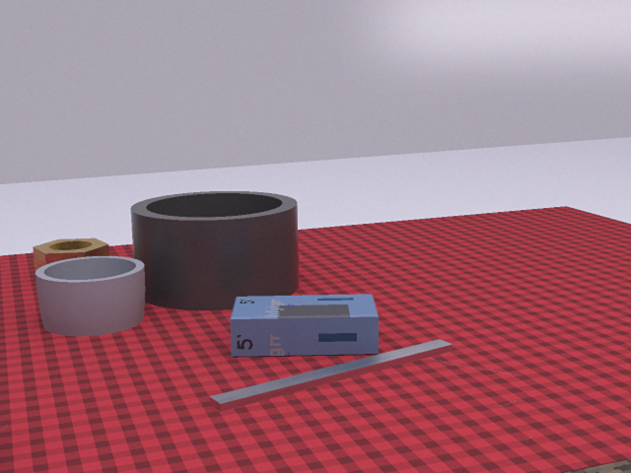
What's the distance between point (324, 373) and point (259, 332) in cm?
around 4.2 centimeters
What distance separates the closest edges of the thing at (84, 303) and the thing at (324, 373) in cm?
around 10.5 centimeters
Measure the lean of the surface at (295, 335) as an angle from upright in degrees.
around 0°
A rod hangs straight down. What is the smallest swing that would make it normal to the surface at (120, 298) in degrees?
around 88°
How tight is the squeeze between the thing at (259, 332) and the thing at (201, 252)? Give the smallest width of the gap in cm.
around 4.0 centimeters
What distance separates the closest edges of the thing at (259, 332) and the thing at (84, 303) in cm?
around 5.2 centimeters
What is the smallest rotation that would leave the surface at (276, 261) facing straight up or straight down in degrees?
around 90°
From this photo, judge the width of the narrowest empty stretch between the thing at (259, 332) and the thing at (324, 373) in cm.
around 0.6 centimeters
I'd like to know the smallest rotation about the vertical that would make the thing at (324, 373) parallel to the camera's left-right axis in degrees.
around 33°
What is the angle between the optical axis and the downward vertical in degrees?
around 78°
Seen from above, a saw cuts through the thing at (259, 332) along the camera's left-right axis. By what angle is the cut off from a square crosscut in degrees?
around 89°
